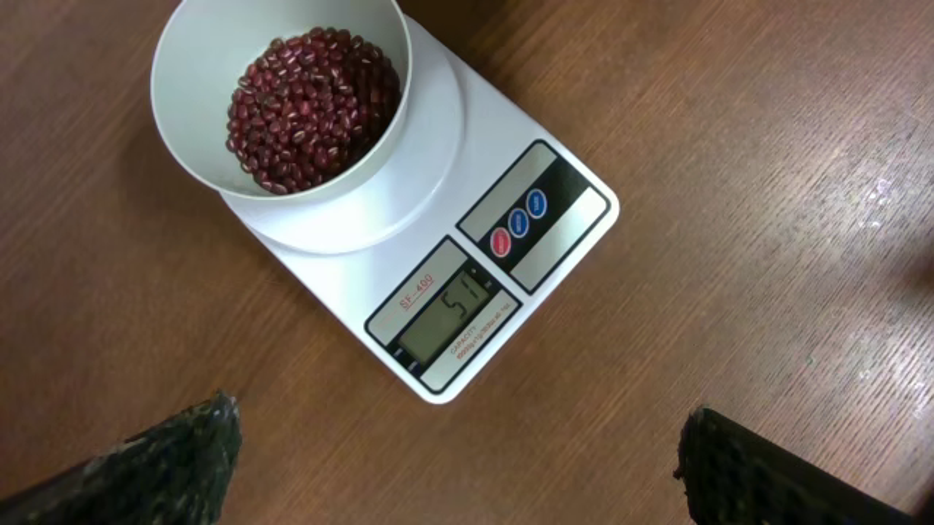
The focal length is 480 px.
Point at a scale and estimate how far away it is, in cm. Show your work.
Pixel: (432, 255)
Opposite edges: (329, 308), (517, 106)
Size in the image = sqrt((517 - 329)^2 + (308 - 106)^2) = 276 px
True size ≈ 15.1 cm
Distance from the camera = focal length * true size / size in the image = 480 * 15.1 / 276 = 26.3 cm
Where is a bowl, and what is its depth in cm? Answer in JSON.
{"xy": [219, 34], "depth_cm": 22.1}
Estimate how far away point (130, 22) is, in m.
0.319
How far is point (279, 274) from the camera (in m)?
0.284
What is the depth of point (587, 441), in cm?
25.7
